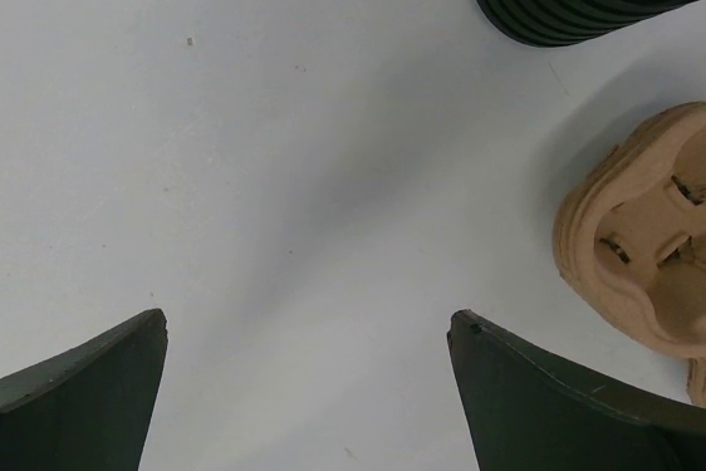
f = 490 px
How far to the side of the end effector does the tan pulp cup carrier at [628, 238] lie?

right 17.2 centimetres

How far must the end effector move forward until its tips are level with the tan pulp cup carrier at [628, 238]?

around 9.3 centimetres

